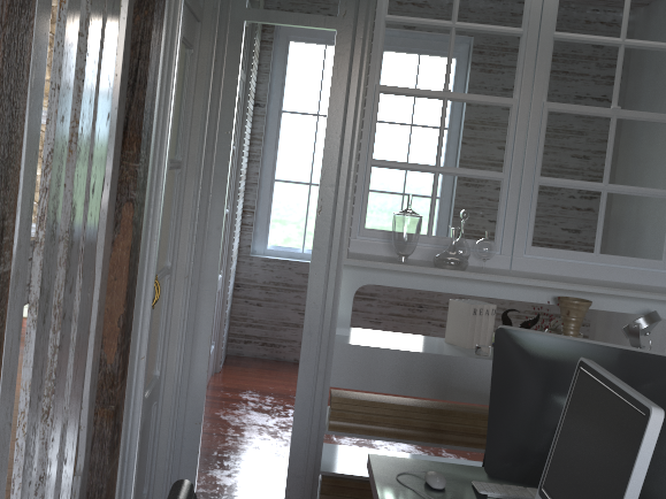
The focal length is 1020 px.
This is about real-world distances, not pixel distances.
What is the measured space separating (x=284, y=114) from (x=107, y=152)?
18.6ft

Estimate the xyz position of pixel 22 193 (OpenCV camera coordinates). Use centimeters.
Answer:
(-51, -9, 164)

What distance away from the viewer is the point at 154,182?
9.37ft

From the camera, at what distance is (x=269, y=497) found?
4826mm

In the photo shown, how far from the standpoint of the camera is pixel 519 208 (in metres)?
4.55

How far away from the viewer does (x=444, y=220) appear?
4577 mm

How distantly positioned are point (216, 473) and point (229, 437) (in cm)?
66

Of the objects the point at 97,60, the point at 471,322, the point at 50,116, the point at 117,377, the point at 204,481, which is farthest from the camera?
the point at 204,481

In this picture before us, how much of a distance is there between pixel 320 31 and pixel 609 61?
3765 millimetres

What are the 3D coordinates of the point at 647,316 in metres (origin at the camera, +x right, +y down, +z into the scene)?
(1.28, 0.27, 4.32)

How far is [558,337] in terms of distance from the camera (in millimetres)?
2652

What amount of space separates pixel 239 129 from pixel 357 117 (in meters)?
3.03

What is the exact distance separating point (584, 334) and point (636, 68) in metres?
3.91

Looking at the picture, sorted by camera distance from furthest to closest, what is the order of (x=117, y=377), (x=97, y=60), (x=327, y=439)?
(x=327, y=439), (x=117, y=377), (x=97, y=60)

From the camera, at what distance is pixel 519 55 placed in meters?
4.52

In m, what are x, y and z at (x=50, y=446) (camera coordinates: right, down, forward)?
(-0.59, 0.41, 2.08)

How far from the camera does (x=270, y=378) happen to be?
24.1ft

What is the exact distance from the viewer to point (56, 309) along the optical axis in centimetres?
204

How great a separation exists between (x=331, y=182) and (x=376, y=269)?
1.55 feet

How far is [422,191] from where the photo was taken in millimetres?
4562

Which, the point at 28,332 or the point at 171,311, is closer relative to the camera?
the point at 28,332

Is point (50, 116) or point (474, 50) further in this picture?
point (474, 50)

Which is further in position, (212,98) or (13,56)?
(212,98)
